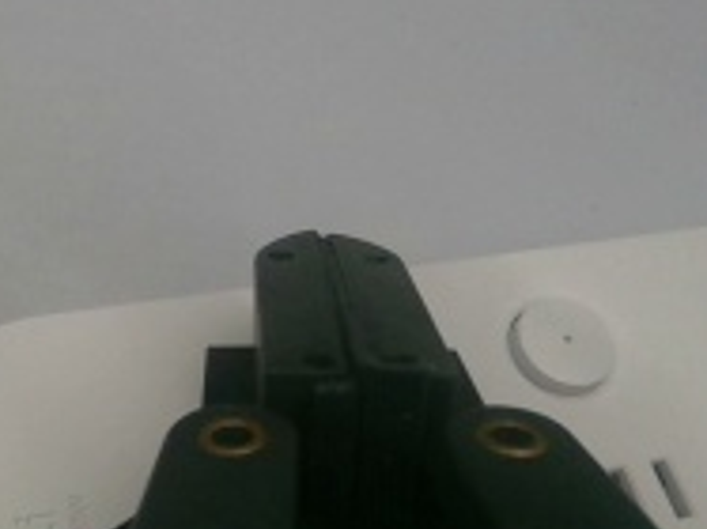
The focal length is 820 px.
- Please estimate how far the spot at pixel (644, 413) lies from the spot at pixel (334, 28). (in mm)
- about 120 millimeters
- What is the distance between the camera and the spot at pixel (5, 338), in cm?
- about 11.2 centimeters
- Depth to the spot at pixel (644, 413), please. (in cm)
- about 12.6 centimeters
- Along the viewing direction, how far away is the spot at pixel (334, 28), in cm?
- about 20.3 centimeters
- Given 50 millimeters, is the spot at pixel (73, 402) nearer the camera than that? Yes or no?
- no
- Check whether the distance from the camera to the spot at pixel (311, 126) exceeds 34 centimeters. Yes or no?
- no
